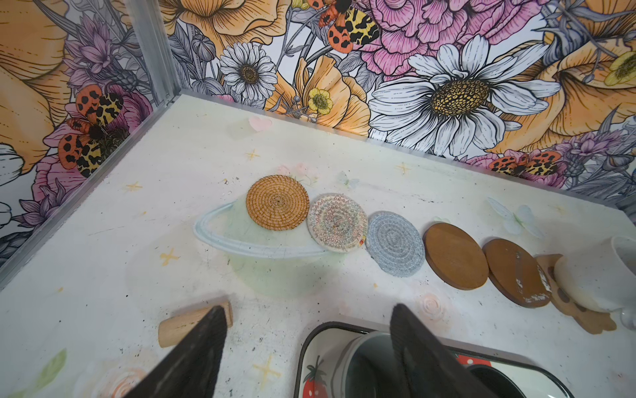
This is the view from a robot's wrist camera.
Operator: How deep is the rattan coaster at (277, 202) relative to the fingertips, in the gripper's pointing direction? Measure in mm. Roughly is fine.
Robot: 273
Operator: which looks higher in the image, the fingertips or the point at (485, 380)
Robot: the fingertips
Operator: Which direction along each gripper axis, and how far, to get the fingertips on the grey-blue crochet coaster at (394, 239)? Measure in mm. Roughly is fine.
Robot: 147 to the right, 150 down and 242 forward
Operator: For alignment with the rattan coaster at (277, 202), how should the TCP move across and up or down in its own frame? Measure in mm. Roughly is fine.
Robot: 52 to the left and 98 down
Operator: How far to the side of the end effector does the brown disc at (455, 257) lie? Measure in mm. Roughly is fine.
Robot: 249 to the right
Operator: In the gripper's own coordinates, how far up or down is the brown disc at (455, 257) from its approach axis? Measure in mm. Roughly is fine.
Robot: 173 down
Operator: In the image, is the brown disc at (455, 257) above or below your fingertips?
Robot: above
